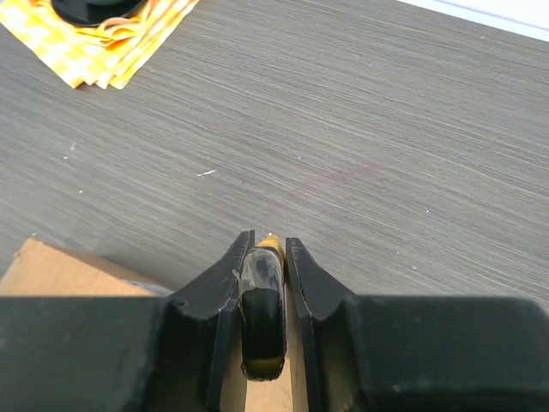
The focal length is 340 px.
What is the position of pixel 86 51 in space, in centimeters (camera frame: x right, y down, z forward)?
(-26.2, -21.3, 45.9)

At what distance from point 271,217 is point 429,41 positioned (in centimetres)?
30.7

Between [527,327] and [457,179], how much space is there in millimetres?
386

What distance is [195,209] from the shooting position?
1.284ft

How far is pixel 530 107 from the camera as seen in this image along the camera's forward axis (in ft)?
1.28

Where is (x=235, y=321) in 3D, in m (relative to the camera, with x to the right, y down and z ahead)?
(-0.009, 0.026, 0.074)

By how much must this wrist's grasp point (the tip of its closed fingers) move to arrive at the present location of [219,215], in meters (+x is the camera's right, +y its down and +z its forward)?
(-0.062, -0.006, 0.237)

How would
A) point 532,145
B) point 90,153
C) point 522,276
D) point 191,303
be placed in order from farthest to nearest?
point 90,153
point 532,145
point 522,276
point 191,303

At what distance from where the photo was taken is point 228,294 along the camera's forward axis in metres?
0.08

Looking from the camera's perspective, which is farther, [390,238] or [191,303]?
[390,238]

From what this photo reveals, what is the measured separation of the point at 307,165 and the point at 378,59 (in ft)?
0.56

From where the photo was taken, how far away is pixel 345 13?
45.4 cm

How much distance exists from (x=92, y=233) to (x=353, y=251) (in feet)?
1.00

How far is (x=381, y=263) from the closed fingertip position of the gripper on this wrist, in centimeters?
23.8

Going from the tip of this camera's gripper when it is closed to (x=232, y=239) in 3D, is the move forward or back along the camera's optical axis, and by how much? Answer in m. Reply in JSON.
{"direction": "forward", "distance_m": 0.227}

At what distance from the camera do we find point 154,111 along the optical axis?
43.8 centimetres

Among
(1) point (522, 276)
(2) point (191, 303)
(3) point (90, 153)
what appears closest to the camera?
(2) point (191, 303)

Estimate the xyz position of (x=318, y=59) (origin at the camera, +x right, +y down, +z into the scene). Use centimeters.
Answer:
(5.6, -19.0, 43.7)

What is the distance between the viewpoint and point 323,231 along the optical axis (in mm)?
370

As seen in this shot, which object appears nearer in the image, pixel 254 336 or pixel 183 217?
pixel 254 336

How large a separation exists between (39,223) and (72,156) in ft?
0.30

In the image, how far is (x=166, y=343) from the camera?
38 millimetres

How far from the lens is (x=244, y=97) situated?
430 mm

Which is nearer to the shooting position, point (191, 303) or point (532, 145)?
point (191, 303)

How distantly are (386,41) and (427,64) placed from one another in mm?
62

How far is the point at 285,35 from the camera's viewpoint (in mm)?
453

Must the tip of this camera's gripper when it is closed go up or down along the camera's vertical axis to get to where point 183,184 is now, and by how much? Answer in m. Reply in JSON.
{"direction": "up", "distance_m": 0.043}
